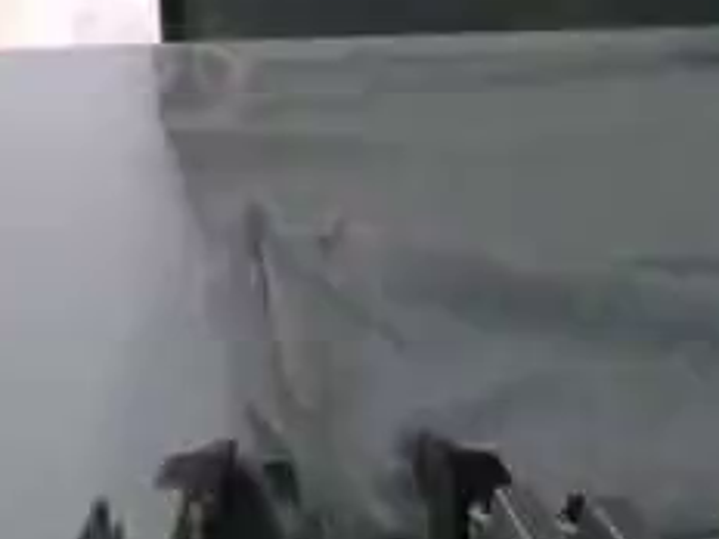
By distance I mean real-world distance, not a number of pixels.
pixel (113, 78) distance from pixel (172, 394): 0.258 m
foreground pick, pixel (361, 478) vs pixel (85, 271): pixel (361, 478)
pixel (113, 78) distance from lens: 0.471 m
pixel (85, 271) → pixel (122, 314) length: 0.030 m
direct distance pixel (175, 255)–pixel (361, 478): 0.126 m
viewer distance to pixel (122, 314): 0.288 m
